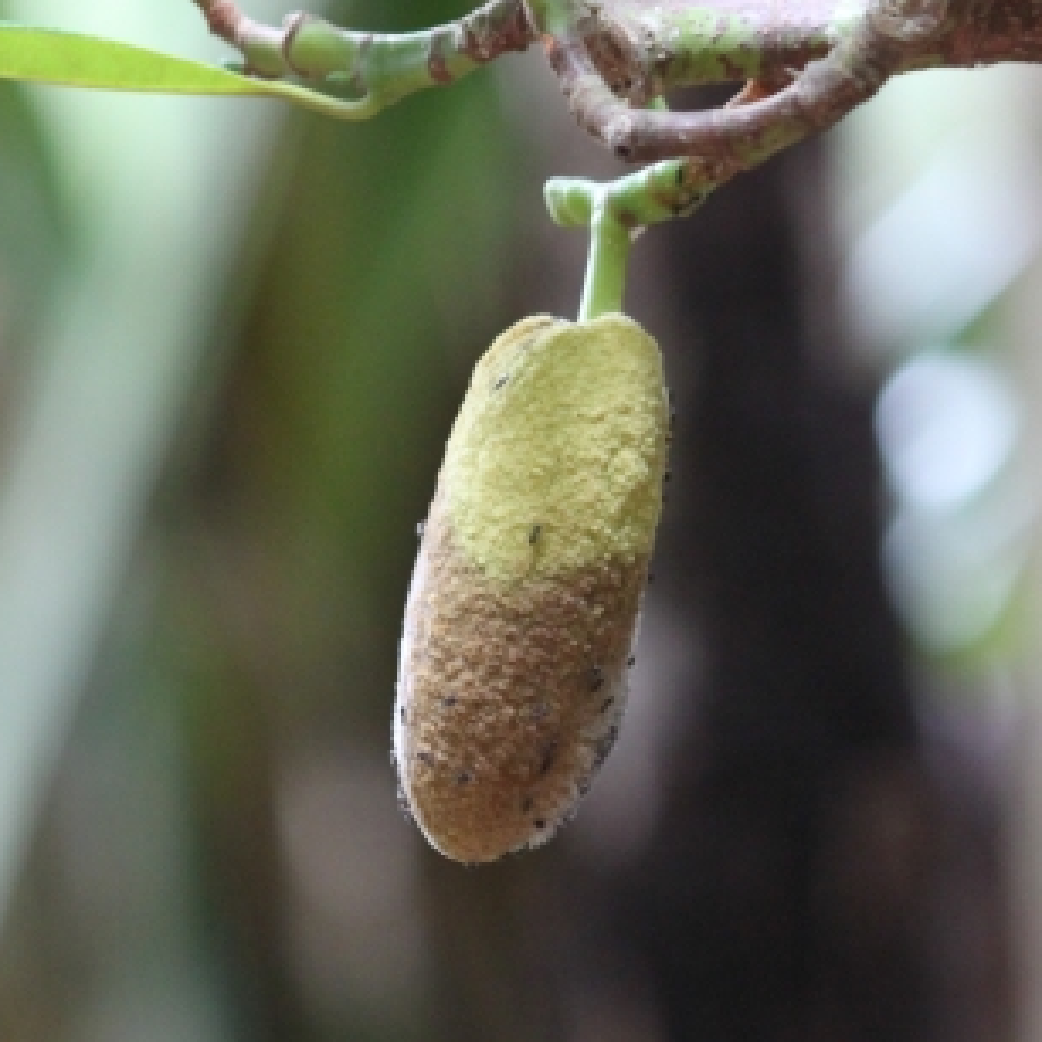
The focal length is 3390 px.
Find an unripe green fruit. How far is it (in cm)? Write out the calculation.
Position in the image: (527, 582)
Opposite edges: (466, 860), (595, 317)
Span in pixels = √((595 - 466)² + (860 - 317)²) = 558 px
Real span ≈ 5.1 cm
Depth = focal length · real span / span in pixels = 3390 · 5.1 / 558 = 31.0 cm
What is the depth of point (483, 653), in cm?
30.9
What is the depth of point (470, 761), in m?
0.31
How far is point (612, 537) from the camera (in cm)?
30.8
